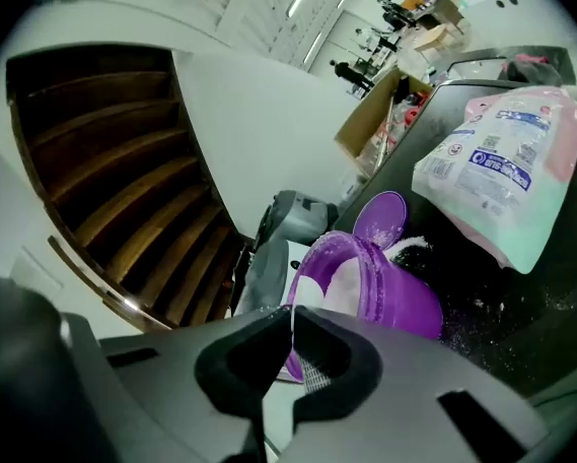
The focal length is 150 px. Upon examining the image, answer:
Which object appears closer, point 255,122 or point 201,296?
point 255,122

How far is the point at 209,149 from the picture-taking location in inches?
48.82

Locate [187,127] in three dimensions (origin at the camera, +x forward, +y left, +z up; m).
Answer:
(1.075, 0.913, 0.924)

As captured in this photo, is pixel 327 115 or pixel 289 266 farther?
pixel 327 115

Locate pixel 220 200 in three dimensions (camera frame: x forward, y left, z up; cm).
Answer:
(155.7, 72.9, 33.1)

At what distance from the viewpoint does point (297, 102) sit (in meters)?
1.023

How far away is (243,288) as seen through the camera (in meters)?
0.555

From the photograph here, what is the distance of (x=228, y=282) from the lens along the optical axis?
1.436m

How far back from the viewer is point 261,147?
4.106 ft

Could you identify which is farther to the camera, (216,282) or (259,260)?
(216,282)

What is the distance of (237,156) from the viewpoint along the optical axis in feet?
4.249

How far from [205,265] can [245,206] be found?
73.3 cm

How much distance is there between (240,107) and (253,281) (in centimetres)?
134.1

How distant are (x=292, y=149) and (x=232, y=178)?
638mm

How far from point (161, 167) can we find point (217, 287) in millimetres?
1220

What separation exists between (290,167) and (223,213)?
910mm

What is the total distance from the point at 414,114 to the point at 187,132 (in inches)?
62.50

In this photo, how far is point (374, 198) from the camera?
364 millimetres

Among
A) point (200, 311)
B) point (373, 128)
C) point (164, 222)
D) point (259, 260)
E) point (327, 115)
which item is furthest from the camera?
point (200, 311)

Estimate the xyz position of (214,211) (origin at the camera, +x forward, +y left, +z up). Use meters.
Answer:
(1.512, 0.773, 0.206)

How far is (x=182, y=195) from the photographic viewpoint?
1.174m

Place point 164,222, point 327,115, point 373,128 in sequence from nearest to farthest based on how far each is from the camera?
point 373,128 < point 164,222 < point 327,115

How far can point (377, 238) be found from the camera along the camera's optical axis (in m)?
0.306
